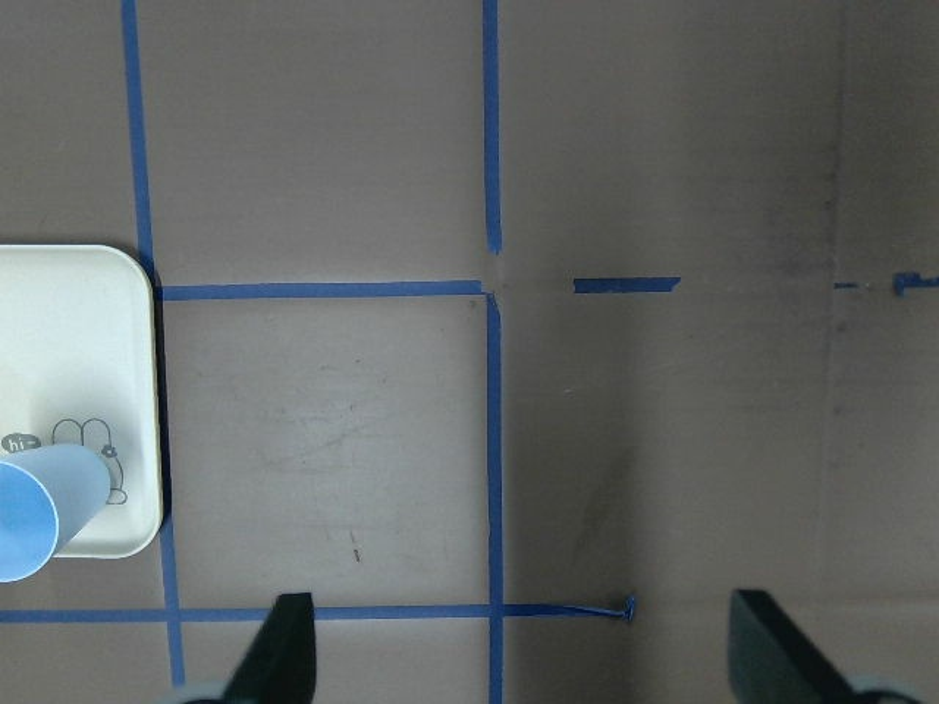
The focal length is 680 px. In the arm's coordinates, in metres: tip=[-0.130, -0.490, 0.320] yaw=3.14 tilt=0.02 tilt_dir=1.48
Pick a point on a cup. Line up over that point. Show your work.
Cup: at (56, 484)
Where the gripper would land: (491, 377)
Error right in the picture ≈ -0.273 m
Error up in the picture ≈ -0.053 m
Picture right, in the arm's axes = (cos(yaw), sin(yaw)) = (cos(3.14), sin(3.14)) = (-1.000, 0.002)
Picture up, in the arm's axes = (-sin(yaw), cos(yaw)) = (-0.002, -1.000)
Move = error right · picture right + error up · picture up = -0.273 · (-1.000, 0.002) + (-0.053) · (-0.002, -1.000) = (0.273, 0.052) m
Target = tip + move = (-0.130, -0.490) + (0.273, 0.052) = (0.143, -0.438) m
Distance to move = √(0.273² + 0.052²) = 0.278 m
Lined up before the move (within 0.02 m)? 0.278 ≥ 0.02, so no
